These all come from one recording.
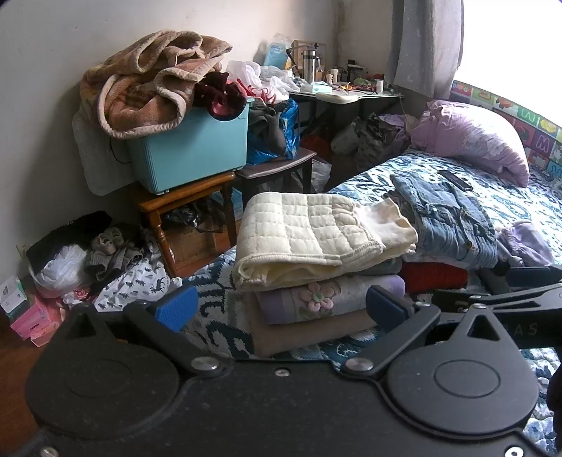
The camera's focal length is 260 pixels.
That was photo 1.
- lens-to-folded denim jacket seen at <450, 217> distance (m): 0.385
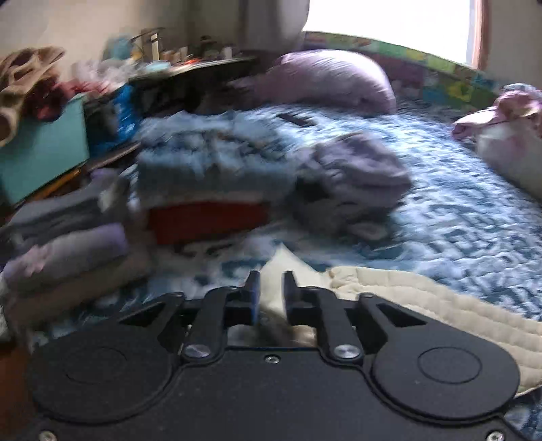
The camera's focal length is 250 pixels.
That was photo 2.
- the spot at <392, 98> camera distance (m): 1.008
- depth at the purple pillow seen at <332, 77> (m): 0.986
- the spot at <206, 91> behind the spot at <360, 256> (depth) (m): 1.215
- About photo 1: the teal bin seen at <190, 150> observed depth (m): 0.852
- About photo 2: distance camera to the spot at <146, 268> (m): 0.297
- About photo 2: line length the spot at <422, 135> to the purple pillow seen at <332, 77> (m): 0.470
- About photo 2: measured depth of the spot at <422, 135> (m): 0.877
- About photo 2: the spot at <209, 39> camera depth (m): 1.559
